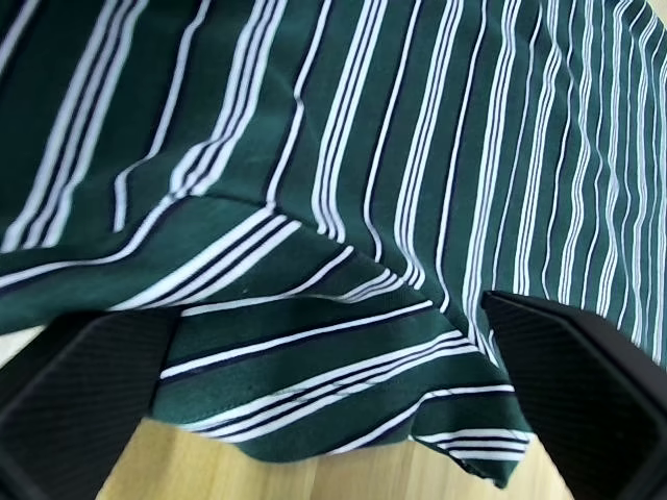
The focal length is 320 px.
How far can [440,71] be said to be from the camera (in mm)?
147

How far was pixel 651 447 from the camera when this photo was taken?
0.045 meters

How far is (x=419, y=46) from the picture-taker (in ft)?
0.464

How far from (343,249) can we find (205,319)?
0.047 meters

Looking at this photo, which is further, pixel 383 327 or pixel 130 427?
pixel 383 327

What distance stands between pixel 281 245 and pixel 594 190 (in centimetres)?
21.0

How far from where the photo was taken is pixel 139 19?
0.093 m

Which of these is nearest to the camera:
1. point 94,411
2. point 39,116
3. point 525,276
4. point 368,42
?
point 94,411

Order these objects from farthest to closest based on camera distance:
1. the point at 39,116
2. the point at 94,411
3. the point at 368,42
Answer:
the point at 368,42, the point at 39,116, the point at 94,411

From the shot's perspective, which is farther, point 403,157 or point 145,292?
point 403,157

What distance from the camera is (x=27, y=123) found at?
8.2 cm

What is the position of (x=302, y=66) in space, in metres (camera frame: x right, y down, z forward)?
(-0.011, -0.073, 0.115)

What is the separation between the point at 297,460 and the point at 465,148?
0.150 metres

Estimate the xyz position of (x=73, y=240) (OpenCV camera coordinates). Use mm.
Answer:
(-67, -7, 82)

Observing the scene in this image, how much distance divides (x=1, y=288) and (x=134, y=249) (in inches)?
1.14

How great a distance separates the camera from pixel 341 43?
0.123 m

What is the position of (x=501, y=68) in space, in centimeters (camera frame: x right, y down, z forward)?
(8.8, -10.5, 16.6)

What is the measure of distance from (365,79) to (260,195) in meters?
0.071

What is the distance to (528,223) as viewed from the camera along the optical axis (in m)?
0.168

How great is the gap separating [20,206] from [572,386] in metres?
0.135

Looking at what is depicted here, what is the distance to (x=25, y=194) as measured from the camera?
0.269ft

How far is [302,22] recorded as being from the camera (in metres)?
0.115

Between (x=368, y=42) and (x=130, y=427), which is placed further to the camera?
(x=368, y=42)
